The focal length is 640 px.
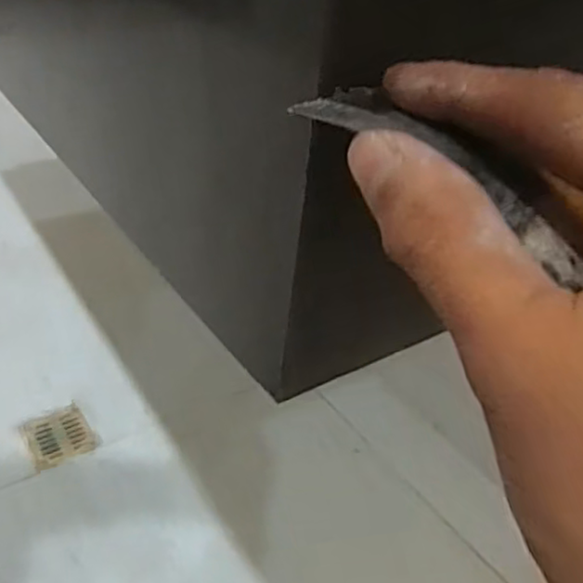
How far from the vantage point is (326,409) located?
3.573 feet

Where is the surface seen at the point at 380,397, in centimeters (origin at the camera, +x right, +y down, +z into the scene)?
(13.8, 16.7, 112.0)

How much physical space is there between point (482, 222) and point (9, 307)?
1.235 m

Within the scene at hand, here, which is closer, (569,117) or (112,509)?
(569,117)

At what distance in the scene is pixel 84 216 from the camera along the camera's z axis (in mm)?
1648

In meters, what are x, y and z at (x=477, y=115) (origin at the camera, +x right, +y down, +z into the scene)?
(0.043, -0.041, 0.152)

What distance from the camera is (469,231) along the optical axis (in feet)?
0.443

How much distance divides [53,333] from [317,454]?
20.48 inches

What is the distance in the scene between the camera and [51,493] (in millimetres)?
899

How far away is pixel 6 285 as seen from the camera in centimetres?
127.5

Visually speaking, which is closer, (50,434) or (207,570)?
(207,570)

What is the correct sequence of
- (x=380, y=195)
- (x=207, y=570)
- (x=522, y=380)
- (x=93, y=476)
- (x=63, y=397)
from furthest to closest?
(x=63, y=397), (x=93, y=476), (x=207, y=570), (x=380, y=195), (x=522, y=380)

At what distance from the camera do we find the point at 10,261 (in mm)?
1337

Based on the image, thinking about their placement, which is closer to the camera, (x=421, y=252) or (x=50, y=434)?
(x=421, y=252)

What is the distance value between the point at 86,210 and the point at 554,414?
1652 millimetres

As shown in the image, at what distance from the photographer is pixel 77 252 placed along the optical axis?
1597mm

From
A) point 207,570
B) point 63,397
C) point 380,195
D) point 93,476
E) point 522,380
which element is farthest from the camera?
point 63,397

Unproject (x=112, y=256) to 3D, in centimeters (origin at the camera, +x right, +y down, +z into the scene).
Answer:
(-44.4, -8.7, 154.6)

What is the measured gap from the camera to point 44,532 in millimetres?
851

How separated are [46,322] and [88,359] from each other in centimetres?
14.0

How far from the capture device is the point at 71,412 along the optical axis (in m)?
1.026

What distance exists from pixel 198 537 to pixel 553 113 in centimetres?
82.1

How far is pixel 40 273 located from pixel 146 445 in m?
0.512
